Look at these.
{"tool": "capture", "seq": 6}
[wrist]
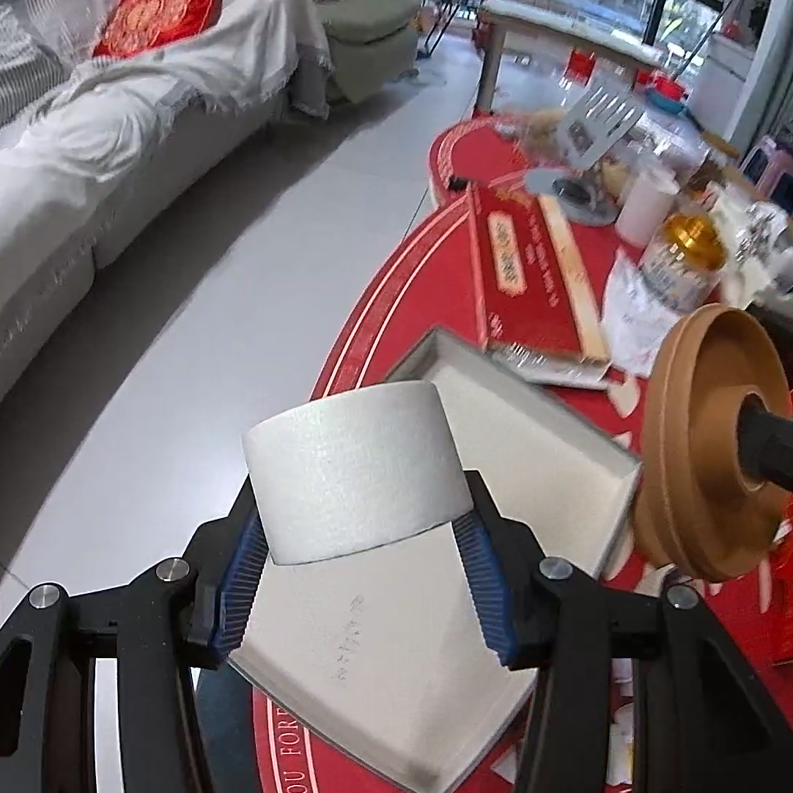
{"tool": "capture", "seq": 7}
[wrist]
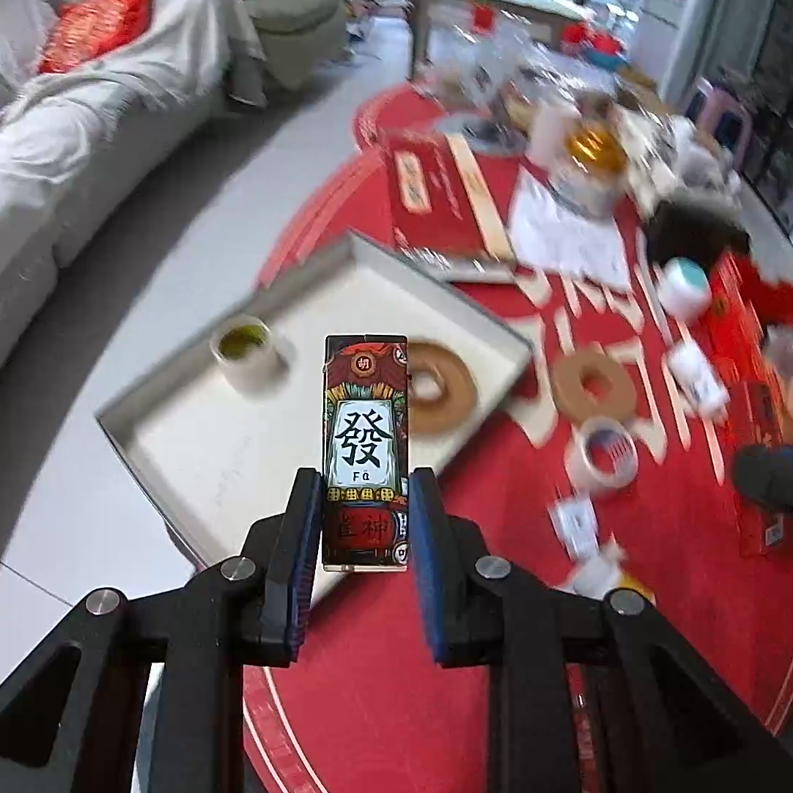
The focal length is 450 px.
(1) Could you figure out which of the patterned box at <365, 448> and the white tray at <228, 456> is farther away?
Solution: Looks like the white tray.
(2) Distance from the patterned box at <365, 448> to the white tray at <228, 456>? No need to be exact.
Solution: Just about 226mm.
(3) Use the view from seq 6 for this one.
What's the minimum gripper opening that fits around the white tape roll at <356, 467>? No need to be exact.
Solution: It's about 31mm across.
